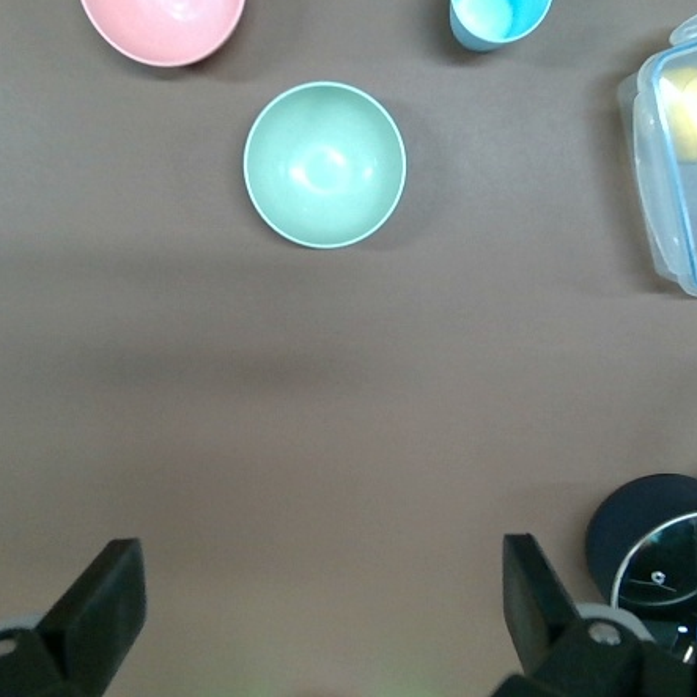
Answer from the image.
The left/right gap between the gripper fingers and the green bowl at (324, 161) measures 0.022m left.
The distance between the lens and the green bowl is 0.549m.
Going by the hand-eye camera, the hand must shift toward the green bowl up.
